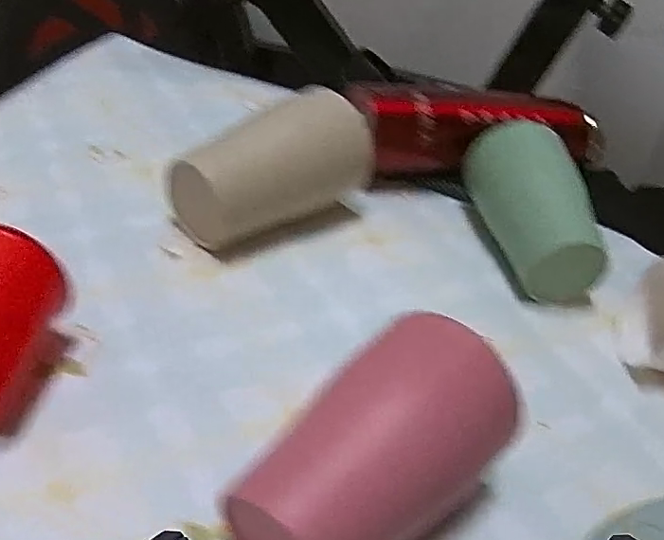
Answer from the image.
When the surface at <636, 17> and the surface at <386, 528> are compared by distance to the camera, the closer is the surface at <386, 528>.
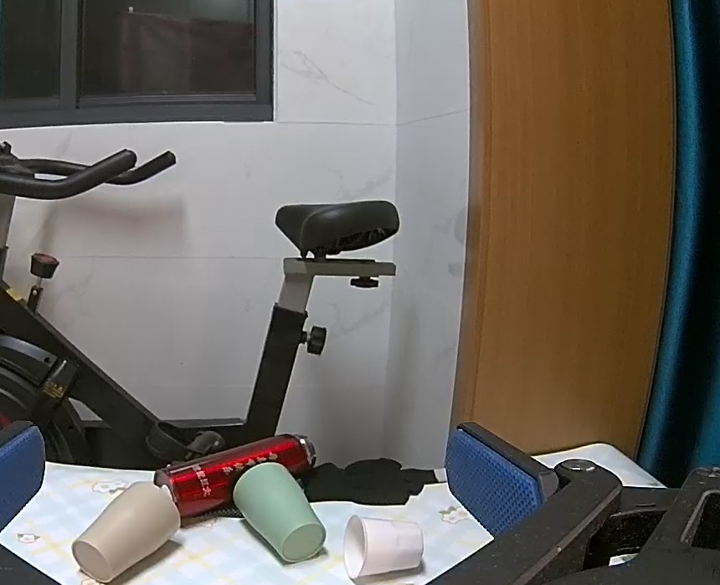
When the surface at <377, 162> and the surface at <173, 493> are compared by distance to the camera, the closer is the surface at <173, 493>.
